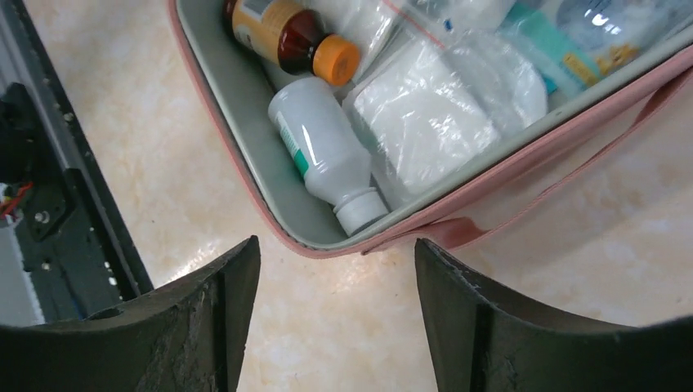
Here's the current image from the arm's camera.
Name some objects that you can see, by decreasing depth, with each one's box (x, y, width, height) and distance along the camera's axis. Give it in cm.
clear plastic bag: [302, 0, 105, 82]; 24.1 cm
brown bottle: [223, 0, 137, 86]; 21.6 cm
white plastic bottle: [268, 78, 120, 158]; 19.9 cm

